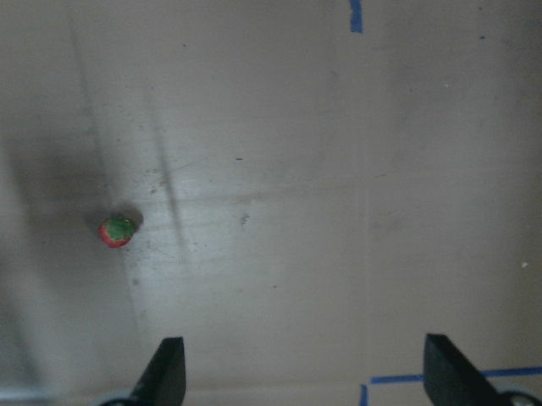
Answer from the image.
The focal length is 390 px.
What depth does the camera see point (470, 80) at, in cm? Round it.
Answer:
Point (470, 80) sits about 35 centimetres away.
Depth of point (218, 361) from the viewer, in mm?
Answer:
I'd estimate 447 millimetres.
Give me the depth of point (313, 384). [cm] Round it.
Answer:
Point (313, 384) sits about 45 centimetres away.
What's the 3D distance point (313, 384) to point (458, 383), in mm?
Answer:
My estimate is 370 millimetres.
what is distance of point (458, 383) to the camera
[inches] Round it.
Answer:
About 5 inches.
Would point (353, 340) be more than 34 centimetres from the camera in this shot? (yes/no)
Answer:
Yes.
